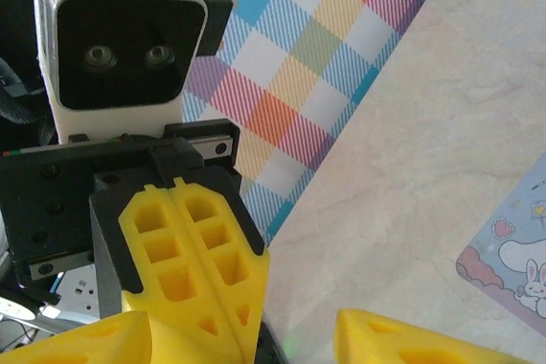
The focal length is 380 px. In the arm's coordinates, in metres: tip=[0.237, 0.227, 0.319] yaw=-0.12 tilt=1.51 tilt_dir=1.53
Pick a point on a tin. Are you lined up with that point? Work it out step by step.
Tin: pixel (509, 261)
Going straight down, the gripper lands: below the image
Error right in the image ≈ 0.025 m
Error up in the image ≈ 0.148 m
Image right, in the arm's axes = (cos(yaw), sin(yaw)) = (cos(-0.12), sin(-0.12)) = (0.993, -0.120)
Image up, in the arm's axes = (-sin(yaw), cos(yaw)) = (0.120, 0.993)
Move = error right × image right + error up × image up = 0.025 × (0.993, -0.120) + 0.148 × (0.120, 0.993) = (0.043, 0.144) m
Target = tip + move = (0.237, 0.227) + (0.043, 0.144) = (0.280, 0.371) m
Length of the move = √(0.043² + 0.144²) = 0.150 m
Lined up (within 0.02 m)? 0.150 ≥ 0.02, so no
